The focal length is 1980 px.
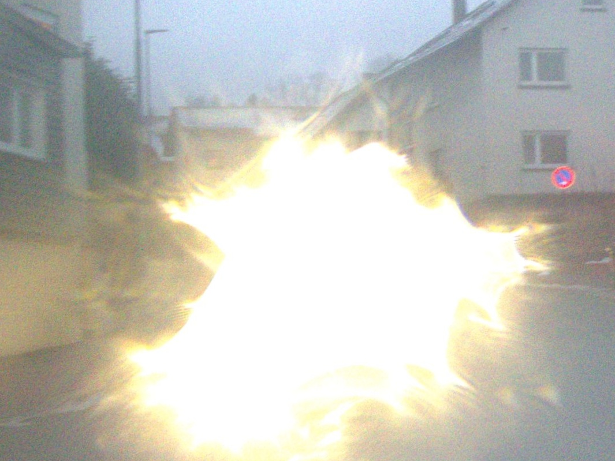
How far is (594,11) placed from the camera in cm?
7110

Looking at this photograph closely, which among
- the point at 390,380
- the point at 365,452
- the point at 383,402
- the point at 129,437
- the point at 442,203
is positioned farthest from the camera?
the point at 442,203

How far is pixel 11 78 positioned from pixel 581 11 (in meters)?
48.4

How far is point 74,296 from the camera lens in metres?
26.3

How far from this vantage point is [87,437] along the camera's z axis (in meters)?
15.0

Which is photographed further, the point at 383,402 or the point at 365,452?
the point at 383,402

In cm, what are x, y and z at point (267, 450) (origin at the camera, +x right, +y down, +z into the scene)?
(-28, 153, 1389)

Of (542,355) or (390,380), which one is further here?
(542,355)

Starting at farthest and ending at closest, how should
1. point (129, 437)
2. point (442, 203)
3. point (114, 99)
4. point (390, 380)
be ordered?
point (442, 203) → point (114, 99) → point (390, 380) → point (129, 437)

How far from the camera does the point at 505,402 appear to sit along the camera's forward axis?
16.3 metres

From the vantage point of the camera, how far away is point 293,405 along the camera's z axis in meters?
17.4

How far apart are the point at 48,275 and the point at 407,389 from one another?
7.70 m

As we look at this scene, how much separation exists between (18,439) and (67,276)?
11.2 metres

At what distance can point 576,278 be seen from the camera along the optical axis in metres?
53.7

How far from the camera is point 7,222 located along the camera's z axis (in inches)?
953

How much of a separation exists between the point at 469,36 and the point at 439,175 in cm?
506

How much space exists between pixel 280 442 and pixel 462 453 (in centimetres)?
149

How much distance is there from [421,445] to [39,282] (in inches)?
479

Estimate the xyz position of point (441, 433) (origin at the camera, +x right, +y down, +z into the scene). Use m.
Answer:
(0.98, 1.48, 14.44)

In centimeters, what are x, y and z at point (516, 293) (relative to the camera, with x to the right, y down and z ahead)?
(571, 171, 5393)

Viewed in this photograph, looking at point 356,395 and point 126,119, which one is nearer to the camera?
point 356,395

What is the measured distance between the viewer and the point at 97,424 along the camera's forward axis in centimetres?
1607

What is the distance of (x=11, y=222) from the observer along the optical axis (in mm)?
24486
